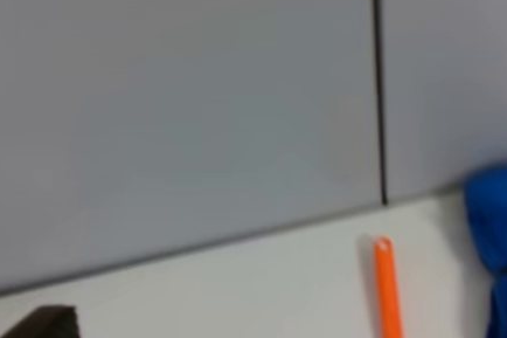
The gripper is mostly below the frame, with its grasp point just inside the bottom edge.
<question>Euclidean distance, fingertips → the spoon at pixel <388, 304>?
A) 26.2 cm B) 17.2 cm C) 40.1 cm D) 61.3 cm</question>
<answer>C) 40.1 cm</answer>
